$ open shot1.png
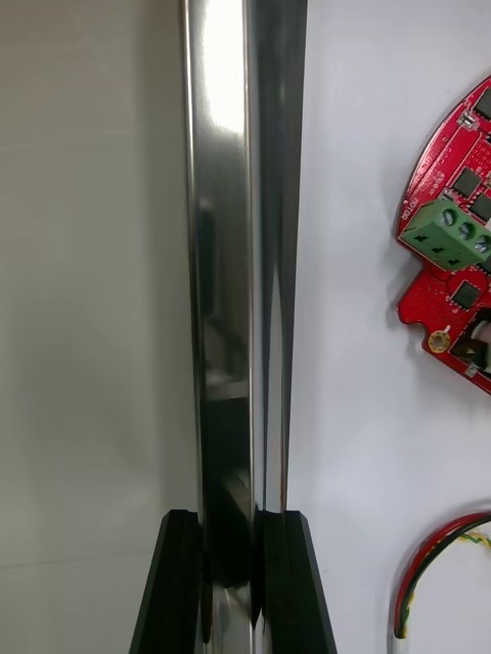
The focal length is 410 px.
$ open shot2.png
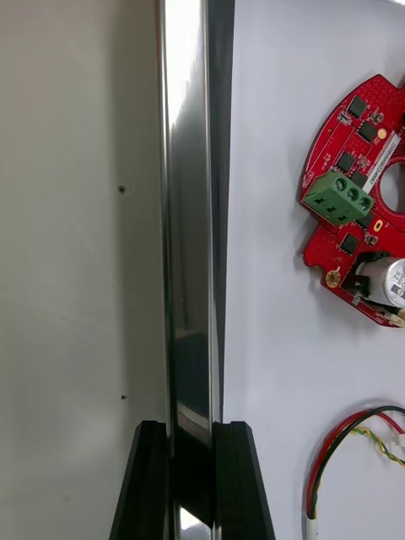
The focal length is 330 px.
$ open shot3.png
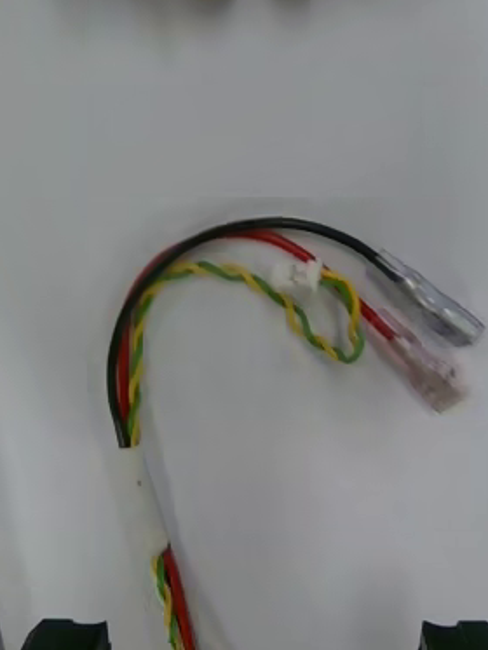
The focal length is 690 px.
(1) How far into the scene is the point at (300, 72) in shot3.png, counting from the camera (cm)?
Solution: 11.4
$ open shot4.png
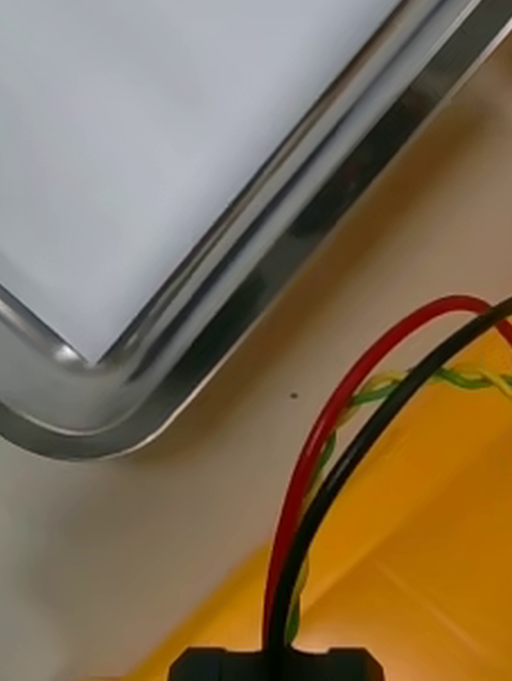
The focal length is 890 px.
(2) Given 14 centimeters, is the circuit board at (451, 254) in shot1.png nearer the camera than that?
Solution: Yes.
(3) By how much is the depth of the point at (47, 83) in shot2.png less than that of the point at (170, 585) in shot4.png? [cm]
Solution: 23.9
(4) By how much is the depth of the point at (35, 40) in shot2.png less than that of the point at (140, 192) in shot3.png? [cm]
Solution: 4.1
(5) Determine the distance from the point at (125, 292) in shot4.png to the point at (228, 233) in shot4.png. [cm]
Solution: 4.0
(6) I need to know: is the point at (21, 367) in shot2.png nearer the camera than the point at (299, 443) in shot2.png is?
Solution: Yes.
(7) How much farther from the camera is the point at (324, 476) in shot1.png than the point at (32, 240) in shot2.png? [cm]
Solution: 2.8
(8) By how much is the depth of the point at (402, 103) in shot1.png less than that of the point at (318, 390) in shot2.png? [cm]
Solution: 3.1
